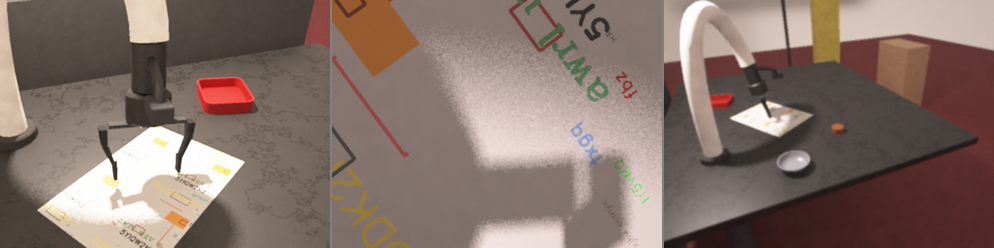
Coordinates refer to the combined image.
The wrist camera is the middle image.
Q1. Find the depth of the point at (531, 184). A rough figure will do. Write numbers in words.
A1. seventeen centimetres

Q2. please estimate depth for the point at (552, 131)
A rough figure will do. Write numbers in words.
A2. seventeen centimetres

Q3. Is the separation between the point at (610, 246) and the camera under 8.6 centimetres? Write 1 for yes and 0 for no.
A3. 0

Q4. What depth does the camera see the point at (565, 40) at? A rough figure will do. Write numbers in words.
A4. seventeen centimetres

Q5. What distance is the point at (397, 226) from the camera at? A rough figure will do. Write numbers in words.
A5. sixteen centimetres

